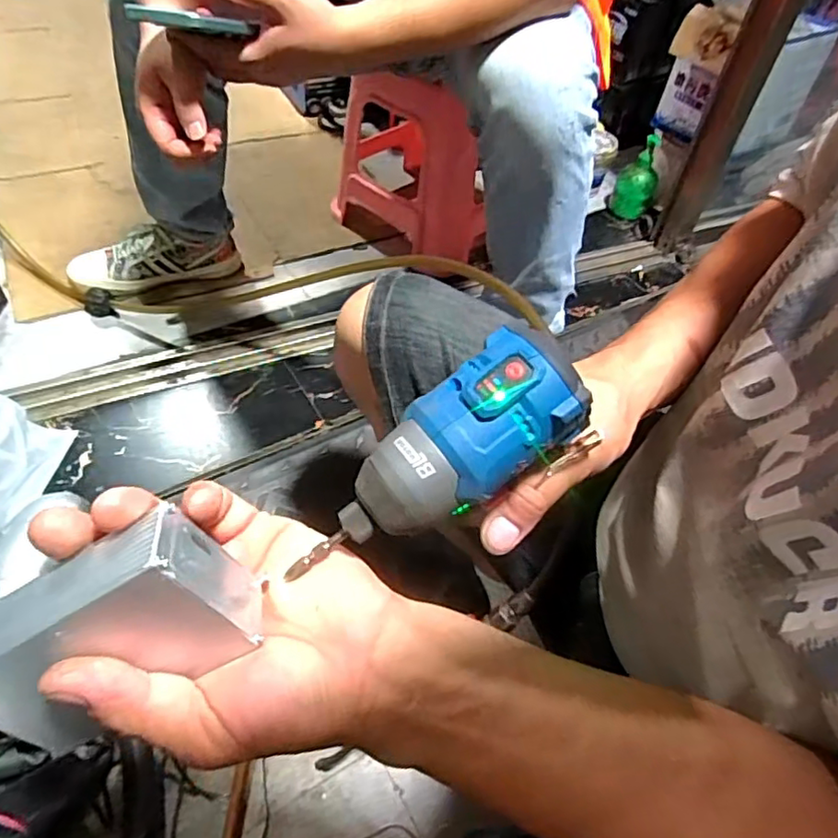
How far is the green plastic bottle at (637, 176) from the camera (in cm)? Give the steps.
Endpoints: (656, 131), (626, 221)
Real span ≈ 20.3 cm
Apparent span = √((656 − 626)² + (221 − 131)²) = 95 px
Focal length ≈ 600 px
Distance = focal length × real span / apparent span = 600 × 20.3 / 95 = 128.2 cm
